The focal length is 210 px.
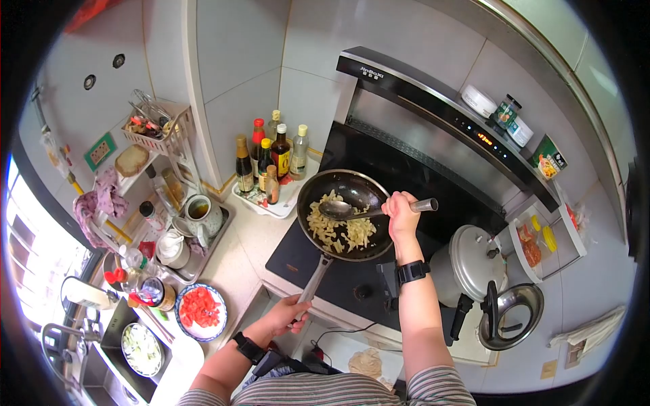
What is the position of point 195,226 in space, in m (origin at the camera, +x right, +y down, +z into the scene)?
(-0.406, 0.053, 0.563)

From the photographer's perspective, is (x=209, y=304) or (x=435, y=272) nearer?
(x=209, y=304)

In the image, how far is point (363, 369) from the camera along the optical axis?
3.627 ft

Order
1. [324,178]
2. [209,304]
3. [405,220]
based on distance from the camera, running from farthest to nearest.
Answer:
1. [324,178]
2. [209,304]
3. [405,220]

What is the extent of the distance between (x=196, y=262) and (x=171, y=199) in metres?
0.250

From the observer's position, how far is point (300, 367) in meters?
0.424

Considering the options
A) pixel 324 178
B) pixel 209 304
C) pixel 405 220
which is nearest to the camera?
pixel 405 220

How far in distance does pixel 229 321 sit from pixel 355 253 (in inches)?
17.84

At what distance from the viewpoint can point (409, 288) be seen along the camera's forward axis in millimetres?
348

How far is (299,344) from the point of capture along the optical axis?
113.8cm

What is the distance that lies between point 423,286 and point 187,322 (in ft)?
2.111

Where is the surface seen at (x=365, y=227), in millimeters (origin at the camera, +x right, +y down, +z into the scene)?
(140, 58, 695)

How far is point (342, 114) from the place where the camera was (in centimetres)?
64.8

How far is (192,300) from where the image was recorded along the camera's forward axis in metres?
0.505

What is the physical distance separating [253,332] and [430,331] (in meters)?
0.333

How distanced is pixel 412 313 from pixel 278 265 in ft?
1.482

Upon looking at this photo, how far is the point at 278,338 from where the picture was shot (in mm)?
1151

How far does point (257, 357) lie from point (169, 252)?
0.434 metres

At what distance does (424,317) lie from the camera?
305 mm

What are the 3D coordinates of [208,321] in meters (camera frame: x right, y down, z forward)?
(-0.346, 0.331, 0.484)

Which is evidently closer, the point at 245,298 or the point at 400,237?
the point at 400,237

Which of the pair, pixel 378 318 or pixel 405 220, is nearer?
pixel 405 220

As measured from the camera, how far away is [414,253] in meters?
0.361
